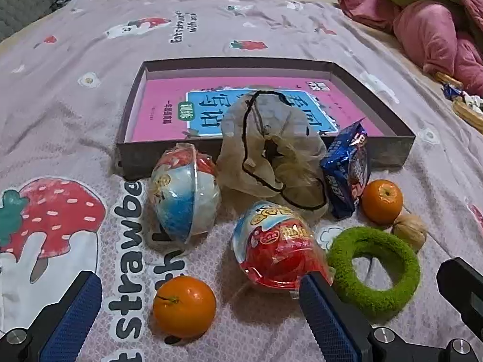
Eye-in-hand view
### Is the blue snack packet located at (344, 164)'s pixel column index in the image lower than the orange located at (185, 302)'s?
No.

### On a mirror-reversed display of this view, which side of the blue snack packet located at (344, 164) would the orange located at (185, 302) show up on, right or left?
Right.

